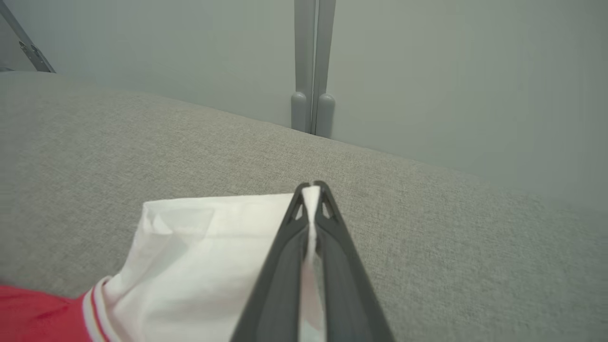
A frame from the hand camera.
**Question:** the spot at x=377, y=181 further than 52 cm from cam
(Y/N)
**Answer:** N.

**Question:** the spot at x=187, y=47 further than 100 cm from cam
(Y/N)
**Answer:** N.

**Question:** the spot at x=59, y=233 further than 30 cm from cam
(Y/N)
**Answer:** N.

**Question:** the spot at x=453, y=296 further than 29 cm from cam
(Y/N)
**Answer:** N.

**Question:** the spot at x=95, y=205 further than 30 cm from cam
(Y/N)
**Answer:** N.

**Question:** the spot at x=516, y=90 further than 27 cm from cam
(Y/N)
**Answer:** Y.

